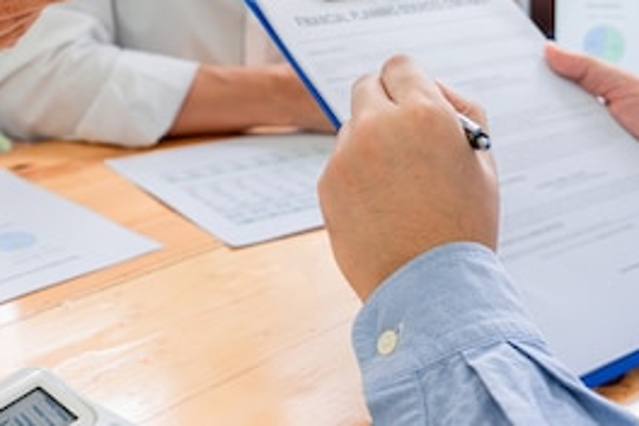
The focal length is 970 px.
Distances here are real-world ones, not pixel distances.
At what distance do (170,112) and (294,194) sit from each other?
0.67ft

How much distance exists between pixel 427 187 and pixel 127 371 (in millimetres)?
234

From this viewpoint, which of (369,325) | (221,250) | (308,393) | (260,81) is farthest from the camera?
(260,81)

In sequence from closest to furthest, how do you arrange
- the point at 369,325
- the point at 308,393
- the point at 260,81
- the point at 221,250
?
the point at 369,325, the point at 308,393, the point at 221,250, the point at 260,81

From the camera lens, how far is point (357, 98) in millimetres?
586

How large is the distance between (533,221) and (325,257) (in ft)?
0.68

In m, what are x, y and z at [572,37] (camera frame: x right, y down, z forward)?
(0.28, -0.20, 1.09)

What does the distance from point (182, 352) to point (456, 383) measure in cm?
23

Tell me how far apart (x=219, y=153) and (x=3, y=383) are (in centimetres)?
53

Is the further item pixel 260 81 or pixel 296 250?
pixel 260 81

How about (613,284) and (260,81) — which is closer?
(613,284)

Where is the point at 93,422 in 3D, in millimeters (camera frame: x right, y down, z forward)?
(-122, 112, 530)

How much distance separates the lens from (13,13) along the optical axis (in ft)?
2.09

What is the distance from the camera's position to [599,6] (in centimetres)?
110

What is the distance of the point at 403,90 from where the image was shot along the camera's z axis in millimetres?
582

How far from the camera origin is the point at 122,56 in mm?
1074

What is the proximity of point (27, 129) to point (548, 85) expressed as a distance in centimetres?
62

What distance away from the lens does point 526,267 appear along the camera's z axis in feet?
2.05

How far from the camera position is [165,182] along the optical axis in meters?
0.95

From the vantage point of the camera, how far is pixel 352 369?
650mm

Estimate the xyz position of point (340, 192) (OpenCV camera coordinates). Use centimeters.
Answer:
(1, -1, 55)

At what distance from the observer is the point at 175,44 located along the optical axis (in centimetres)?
128
